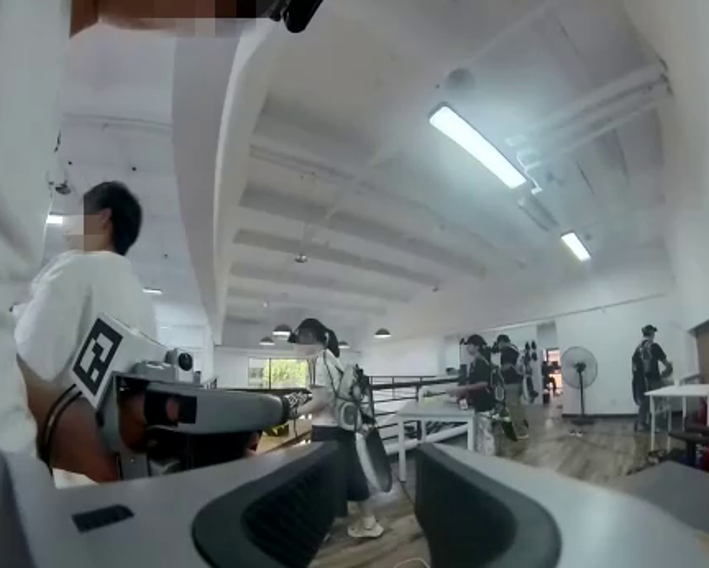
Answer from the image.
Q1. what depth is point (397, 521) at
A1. 137.8 centimetres

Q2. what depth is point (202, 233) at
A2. 175.6 centimetres

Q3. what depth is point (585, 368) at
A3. 340.6 centimetres

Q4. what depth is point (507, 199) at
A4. 315.4 centimetres

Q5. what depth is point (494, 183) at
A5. 288.7 centimetres

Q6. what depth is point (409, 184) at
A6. 314.2 centimetres

